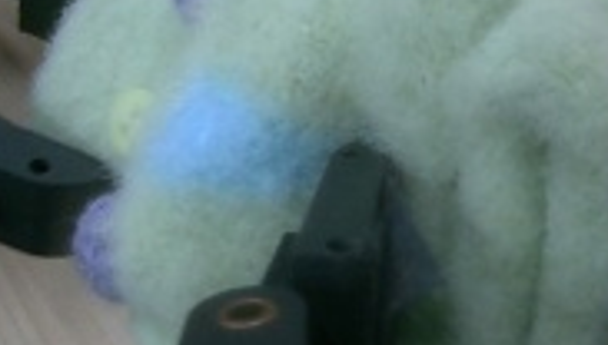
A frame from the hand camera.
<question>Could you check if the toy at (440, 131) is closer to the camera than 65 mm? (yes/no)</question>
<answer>No.</answer>
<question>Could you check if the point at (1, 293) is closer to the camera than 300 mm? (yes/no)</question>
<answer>Yes.</answer>
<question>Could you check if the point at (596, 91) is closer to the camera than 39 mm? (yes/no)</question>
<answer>No.</answer>
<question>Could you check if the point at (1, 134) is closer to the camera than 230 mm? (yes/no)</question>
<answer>Yes.</answer>
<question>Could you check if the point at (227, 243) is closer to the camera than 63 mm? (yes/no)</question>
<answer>No.</answer>
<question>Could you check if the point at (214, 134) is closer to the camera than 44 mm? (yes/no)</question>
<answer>No.</answer>
